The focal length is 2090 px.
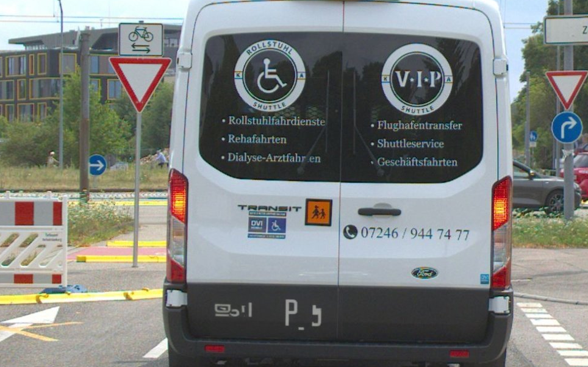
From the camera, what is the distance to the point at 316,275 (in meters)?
11.3

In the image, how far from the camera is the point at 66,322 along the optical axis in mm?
19264

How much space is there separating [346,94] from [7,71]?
20.5m

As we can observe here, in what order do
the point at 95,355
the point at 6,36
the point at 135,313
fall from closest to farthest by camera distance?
the point at 95,355 → the point at 135,313 → the point at 6,36

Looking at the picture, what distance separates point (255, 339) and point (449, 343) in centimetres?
104

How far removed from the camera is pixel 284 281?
11.2 m

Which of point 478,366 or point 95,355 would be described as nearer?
point 478,366

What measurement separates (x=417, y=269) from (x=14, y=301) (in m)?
10.9

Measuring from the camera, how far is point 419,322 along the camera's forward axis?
438 inches

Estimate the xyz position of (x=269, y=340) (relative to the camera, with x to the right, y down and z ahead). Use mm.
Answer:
(-129, 837, 11238)

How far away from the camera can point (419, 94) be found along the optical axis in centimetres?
1121

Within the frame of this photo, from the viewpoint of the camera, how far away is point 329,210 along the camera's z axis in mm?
11141

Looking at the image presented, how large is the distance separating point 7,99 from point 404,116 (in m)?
20.7

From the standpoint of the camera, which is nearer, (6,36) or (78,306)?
(78,306)

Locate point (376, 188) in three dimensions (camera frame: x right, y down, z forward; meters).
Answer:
(0.44, 0.03, 11.26)

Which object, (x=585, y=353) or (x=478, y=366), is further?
(x=585, y=353)

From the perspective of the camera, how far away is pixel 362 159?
1122cm

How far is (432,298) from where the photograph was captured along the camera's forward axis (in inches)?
439

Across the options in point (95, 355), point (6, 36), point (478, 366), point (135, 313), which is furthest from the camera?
point (6, 36)

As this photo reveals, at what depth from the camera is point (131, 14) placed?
2756cm

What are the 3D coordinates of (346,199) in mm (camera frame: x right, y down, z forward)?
(282, 83, 11220)

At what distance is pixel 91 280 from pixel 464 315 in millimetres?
14164

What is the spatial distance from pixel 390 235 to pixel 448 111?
0.73 m
